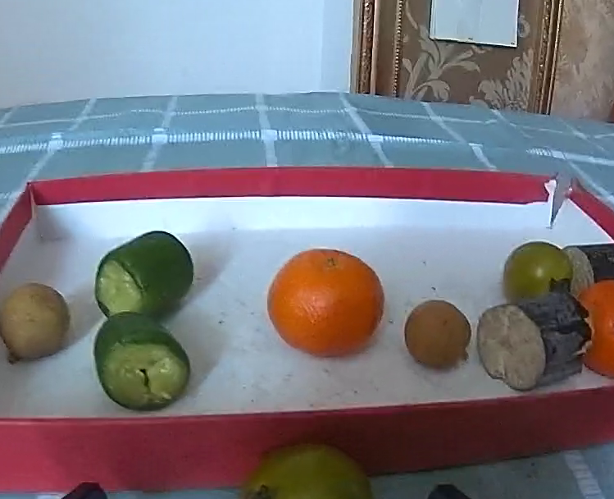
I need to know which is nearer the camera, the point at (511,98) or the point at (72,141). the point at (72,141)
In this picture, how far from the camera is the point at (486,91)? Round it. Don't use digits. ninety-six centimetres
At what distance from the camera does the point at (18,378) appear? Round it. Don't use digits. twenty centimetres
Which one is closer up, the point at (573,167) or the point at (102,69)? the point at (573,167)
